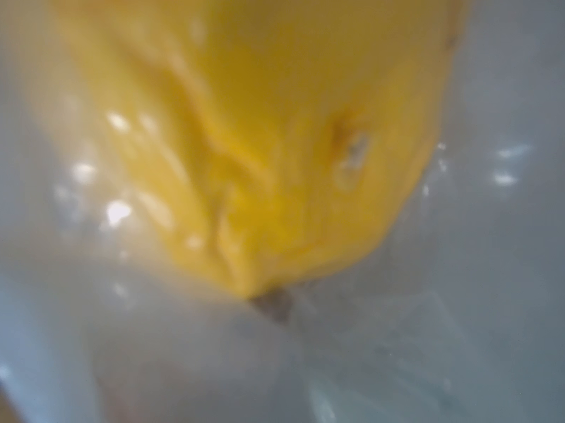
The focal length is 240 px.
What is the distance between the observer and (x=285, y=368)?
118mm

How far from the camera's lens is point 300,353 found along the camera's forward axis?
0.088 meters

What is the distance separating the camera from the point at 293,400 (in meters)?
0.063

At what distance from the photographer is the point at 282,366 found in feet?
0.397

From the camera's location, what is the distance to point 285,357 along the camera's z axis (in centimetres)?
10.6

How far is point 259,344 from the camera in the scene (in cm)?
9.3
